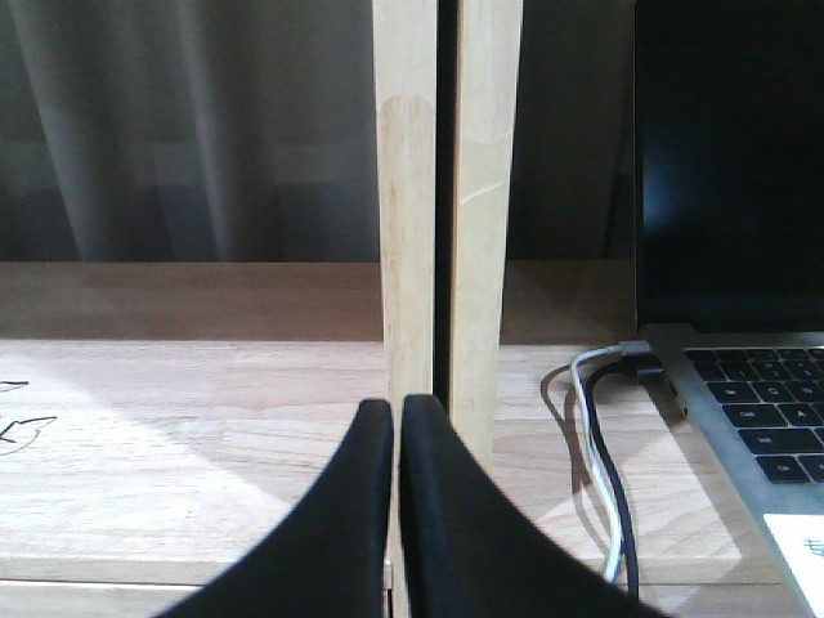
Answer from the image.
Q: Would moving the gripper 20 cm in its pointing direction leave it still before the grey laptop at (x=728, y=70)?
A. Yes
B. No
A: A
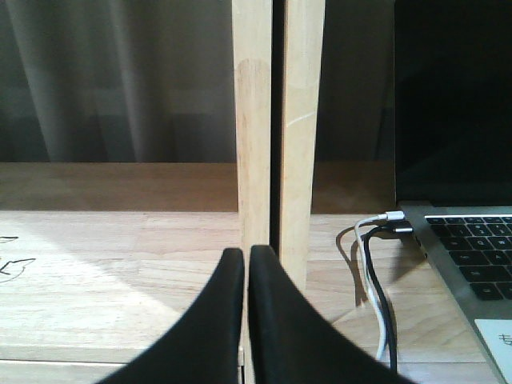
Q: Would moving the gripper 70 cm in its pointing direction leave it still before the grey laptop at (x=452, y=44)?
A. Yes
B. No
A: B
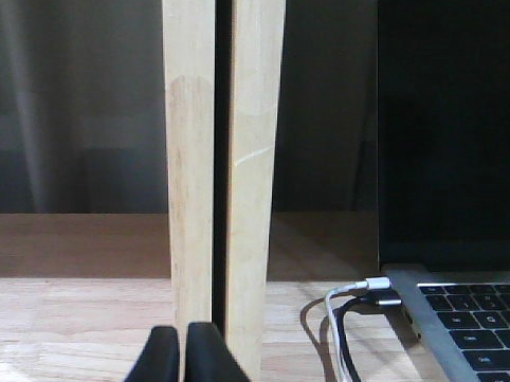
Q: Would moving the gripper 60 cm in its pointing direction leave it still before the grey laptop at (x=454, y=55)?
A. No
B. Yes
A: A
